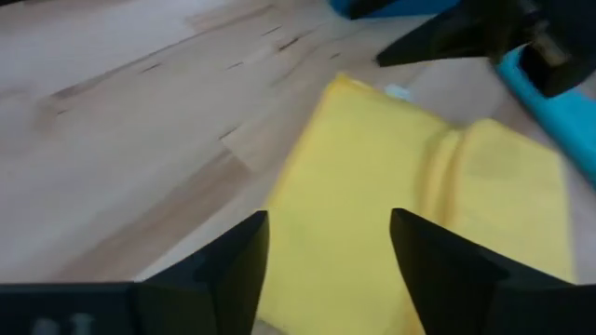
Current distance from fingertips to the yellow cloth seen at <409, 186>? Use cm. Number only. Answer: 12.2
